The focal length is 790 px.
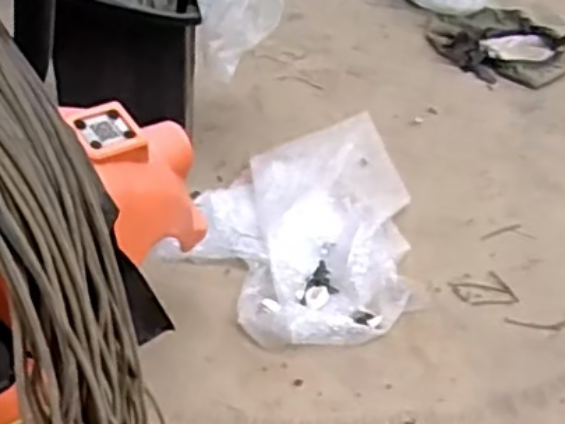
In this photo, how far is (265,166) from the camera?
1.257 m

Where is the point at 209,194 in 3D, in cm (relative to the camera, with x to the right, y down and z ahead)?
(-11.0, -2.6, 118.8)

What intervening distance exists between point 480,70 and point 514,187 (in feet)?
1.225

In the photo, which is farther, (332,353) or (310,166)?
(310,166)

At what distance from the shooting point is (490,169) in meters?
1.356

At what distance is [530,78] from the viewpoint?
5.158 feet

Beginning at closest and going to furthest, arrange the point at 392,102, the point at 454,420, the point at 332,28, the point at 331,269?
the point at 454,420
the point at 331,269
the point at 392,102
the point at 332,28

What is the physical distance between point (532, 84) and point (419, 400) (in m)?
0.839

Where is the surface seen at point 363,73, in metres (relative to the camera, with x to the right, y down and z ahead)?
(0.164, -0.282, 1.605)

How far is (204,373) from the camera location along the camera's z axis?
3.141 feet

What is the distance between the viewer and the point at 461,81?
1.574m

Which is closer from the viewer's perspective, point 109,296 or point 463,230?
point 109,296

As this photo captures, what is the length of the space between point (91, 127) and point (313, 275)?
0.502 metres

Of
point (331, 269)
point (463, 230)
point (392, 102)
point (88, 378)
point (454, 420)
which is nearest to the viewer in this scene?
point (88, 378)

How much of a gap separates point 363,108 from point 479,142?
0.224 metres

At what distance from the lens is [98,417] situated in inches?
18.77

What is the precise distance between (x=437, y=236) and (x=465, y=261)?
61mm

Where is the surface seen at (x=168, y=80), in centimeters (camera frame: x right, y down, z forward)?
(-16.4, -18.9, 111.9)

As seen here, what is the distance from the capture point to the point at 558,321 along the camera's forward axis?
1.099 metres

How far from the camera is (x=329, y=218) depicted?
1.162 m

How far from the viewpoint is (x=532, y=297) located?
112.7cm

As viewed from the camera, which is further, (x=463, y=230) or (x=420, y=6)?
(x=420, y=6)

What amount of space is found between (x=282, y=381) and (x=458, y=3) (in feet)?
3.576
